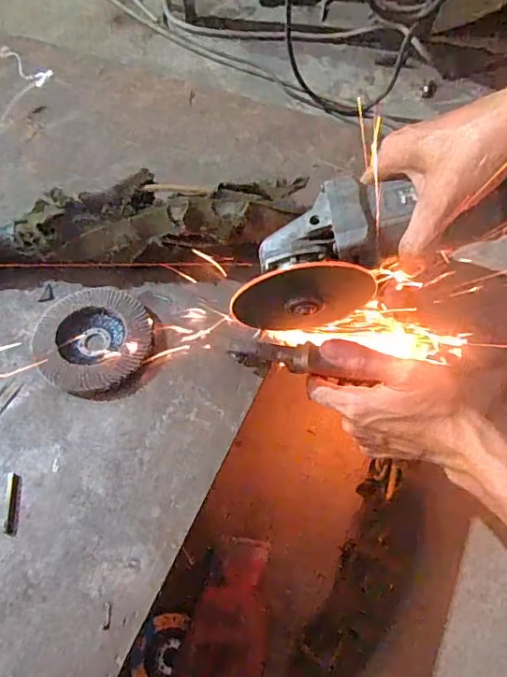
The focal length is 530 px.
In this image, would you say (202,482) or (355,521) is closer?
(202,482)

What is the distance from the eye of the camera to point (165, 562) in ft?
1.17

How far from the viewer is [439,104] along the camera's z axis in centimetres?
86.4

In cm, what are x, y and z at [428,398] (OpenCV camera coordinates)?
(12.7, 4.4, 38.6)

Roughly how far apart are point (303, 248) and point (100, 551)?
0.25m

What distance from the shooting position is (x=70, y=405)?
1.359 feet

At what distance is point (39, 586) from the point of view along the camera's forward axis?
0.35 metres

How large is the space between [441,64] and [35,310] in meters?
0.86

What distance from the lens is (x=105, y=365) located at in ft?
1.39

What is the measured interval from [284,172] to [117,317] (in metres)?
0.23

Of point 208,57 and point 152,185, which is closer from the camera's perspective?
point 152,185

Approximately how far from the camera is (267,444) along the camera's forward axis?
0.58m

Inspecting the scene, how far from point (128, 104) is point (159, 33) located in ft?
1.51

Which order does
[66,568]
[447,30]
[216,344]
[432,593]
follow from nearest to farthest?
[66,568] → [216,344] → [432,593] → [447,30]

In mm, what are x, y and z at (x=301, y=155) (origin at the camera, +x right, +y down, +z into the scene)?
(50, -189, 553)

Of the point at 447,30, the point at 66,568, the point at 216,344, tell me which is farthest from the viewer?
the point at 447,30

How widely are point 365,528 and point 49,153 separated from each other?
1.675 ft

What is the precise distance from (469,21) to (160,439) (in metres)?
0.90

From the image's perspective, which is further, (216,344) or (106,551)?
(216,344)

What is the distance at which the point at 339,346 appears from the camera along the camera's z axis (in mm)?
398

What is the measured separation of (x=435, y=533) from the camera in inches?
20.95

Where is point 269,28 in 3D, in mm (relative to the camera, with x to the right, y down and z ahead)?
(29, -554, 959)

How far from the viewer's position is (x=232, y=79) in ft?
2.94
